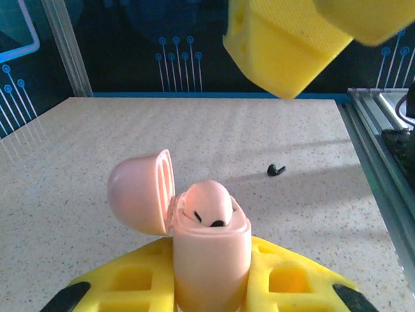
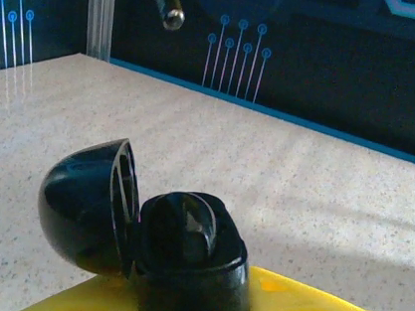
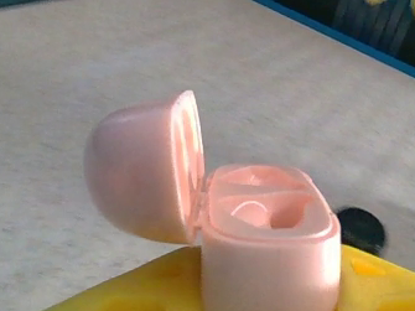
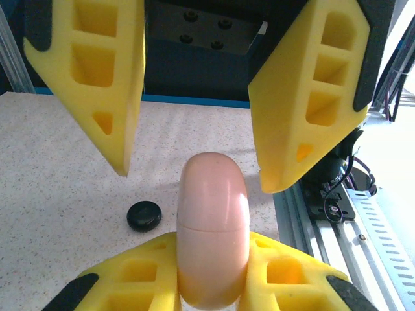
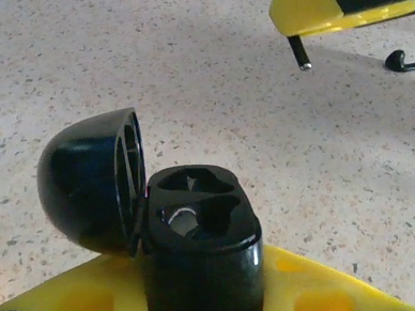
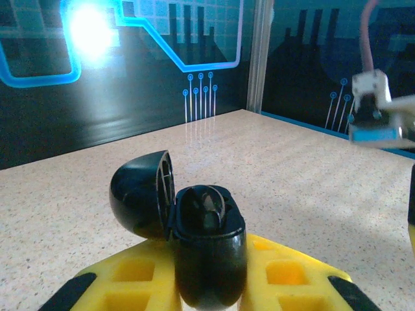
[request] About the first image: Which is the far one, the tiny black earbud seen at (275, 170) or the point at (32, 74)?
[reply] the point at (32, 74)
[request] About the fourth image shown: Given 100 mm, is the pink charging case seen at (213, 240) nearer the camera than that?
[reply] yes
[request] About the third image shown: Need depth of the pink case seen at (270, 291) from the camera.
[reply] about 62 mm
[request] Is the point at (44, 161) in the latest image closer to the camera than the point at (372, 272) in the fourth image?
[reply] no
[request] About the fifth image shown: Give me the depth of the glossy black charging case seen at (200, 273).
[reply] about 61 mm
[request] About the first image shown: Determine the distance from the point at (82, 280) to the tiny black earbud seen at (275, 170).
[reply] about 363 mm
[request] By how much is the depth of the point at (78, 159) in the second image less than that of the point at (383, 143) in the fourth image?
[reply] 488 mm
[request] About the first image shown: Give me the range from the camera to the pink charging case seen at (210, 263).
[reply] about 61 mm
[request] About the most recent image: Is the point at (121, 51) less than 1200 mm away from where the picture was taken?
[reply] yes
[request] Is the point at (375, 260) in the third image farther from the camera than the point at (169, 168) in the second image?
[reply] no
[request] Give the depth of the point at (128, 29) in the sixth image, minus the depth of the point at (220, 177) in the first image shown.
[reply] 126 mm
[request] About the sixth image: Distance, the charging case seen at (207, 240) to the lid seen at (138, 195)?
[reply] about 20 mm
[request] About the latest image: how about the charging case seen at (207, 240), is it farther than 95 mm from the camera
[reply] no
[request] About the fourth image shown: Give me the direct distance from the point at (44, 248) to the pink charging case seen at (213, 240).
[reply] about 360 mm
